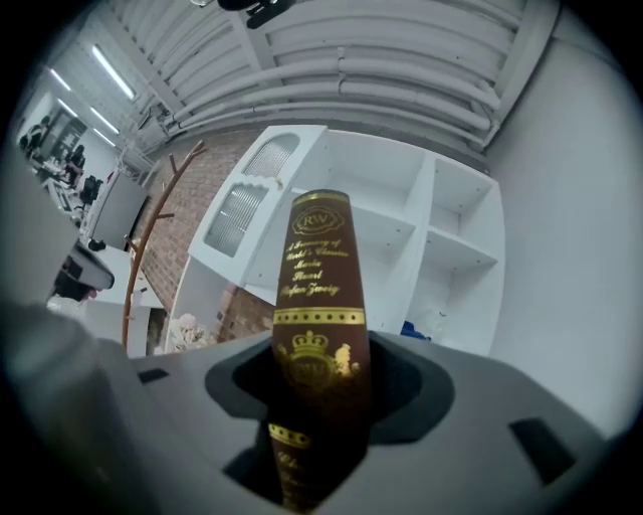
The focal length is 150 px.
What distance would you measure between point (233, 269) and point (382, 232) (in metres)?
0.469

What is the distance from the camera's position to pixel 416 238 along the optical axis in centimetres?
35.4

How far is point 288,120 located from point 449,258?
1583 millimetres

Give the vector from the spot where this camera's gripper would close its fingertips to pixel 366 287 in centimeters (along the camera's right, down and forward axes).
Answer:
(15.9, 6.7, 45.6)

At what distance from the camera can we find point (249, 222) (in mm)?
423

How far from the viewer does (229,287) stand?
0.735 metres

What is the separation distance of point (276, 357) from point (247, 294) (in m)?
0.748

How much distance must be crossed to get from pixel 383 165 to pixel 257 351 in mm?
707

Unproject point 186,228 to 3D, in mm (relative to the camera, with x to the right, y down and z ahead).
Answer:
(-1079, -207, 912)

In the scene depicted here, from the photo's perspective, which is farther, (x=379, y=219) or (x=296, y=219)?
(x=379, y=219)

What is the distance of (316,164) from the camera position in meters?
0.540

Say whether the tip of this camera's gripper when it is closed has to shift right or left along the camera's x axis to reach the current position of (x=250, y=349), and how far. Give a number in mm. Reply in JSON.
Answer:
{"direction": "left", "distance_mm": 35}

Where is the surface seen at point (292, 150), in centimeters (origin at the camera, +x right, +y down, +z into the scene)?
(-12.2, -38.3, 48.1)

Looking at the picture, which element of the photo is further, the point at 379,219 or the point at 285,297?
the point at 379,219

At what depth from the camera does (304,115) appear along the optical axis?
41.17 inches

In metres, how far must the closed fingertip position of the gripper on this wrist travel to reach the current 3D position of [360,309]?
0.042

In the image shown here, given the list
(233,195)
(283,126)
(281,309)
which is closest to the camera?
(281,309)

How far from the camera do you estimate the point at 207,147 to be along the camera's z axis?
1.199 m

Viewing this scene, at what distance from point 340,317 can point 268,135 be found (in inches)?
30.12

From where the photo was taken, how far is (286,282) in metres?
0.091

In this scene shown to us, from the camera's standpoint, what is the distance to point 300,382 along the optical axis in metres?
0.066

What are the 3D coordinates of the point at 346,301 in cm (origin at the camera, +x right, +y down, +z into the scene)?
(1.1, 2.5, 8.1)

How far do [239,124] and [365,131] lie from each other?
139.3 centimetres

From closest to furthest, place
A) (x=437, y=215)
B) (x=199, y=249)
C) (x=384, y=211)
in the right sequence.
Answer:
(x=384, y=211) < (x=199, y=249) < (x=437, y=215)

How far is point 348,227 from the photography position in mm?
105

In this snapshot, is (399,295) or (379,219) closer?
(399,295)

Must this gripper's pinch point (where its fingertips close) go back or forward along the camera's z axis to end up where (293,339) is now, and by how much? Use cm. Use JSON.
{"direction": "back", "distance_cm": 3.3}
